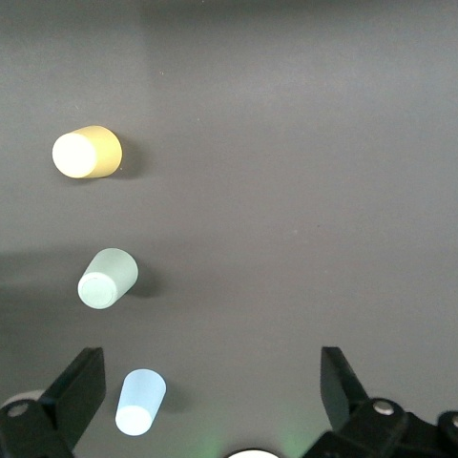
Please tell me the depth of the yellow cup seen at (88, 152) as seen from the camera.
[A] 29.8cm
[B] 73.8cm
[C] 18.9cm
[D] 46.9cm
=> D
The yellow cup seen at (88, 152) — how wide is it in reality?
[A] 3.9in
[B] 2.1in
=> A
